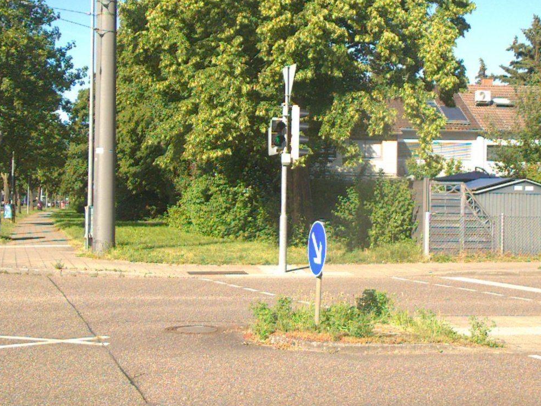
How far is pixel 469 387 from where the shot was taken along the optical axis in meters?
7.46

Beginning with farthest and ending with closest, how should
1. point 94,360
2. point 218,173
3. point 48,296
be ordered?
point 218,173, point 48,296, point 94,360

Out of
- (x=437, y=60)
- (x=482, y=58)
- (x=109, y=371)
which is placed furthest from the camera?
(x=482, y=58)

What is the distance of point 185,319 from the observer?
37.8ft

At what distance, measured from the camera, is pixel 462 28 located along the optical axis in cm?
2407

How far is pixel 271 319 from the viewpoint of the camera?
33.2ft

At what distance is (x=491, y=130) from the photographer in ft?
128

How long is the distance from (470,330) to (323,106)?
1185 centimetres

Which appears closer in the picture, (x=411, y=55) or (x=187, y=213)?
(x=411, y=55)

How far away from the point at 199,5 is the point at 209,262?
5.57 m

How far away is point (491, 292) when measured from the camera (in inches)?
607

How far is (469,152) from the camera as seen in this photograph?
47706 millimetres

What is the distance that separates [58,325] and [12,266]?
28.2 ft

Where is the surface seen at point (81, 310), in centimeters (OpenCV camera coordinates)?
(-264, 142, 1224)

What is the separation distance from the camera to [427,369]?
8312 millimetres

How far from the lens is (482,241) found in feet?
72.3

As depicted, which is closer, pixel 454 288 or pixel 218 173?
pixel 454 288

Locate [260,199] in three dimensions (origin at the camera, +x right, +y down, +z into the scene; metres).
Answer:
(-0.37, -0.14, 31.13)

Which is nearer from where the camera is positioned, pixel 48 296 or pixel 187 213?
pixel 48 296

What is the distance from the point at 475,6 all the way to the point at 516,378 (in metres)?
16.8

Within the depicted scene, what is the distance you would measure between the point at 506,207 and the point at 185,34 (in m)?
9.15

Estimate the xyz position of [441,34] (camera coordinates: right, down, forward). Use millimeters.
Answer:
(4242, -3999, 22003)

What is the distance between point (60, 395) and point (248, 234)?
23.4 m
